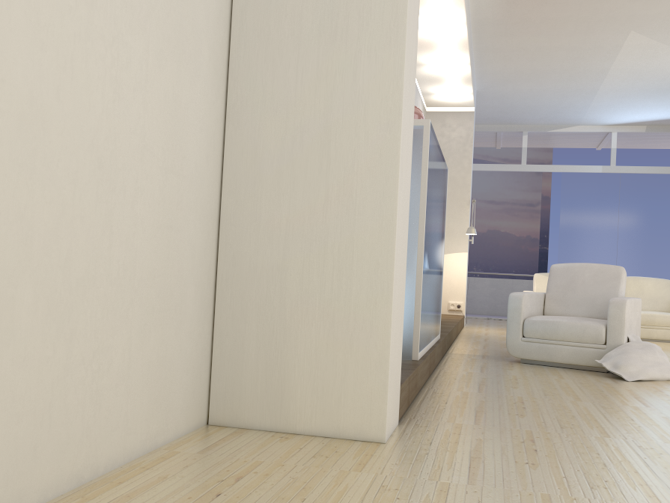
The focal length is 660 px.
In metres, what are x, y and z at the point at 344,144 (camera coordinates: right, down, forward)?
(0.04, -0.42, 2.58)

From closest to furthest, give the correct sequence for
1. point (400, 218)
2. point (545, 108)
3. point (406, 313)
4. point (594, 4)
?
point (400, 218), point (406, 313), point (594, 4), point (545, 108)

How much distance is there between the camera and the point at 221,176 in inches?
106

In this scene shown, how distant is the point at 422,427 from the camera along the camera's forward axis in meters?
2.78

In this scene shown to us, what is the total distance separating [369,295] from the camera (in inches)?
99.4

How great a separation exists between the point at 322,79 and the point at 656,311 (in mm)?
7977

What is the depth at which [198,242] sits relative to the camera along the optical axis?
8.26 feet

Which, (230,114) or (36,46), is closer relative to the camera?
(36,46)

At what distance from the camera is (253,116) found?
2671 mm

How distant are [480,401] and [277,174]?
1.71m

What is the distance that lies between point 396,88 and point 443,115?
299 inches

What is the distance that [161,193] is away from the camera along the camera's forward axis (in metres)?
2.23

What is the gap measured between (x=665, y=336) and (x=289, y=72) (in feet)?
24.9

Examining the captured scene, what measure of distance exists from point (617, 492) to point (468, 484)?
1.51ft

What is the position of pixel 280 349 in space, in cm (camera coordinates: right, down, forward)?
(-21, 39, 260)

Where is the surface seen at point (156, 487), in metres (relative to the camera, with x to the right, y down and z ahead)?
(-0.50, 0.66, 1.86)

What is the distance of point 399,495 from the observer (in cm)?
188

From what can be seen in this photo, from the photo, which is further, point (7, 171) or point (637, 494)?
point (637, 494)

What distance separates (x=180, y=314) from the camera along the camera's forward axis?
7.87ft

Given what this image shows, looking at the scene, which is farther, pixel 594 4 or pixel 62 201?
pixel 594 4

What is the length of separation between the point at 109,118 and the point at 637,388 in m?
3.70

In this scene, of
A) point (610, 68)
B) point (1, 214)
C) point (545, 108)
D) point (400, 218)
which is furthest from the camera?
point (545, 108)

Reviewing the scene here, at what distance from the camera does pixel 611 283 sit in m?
5.56
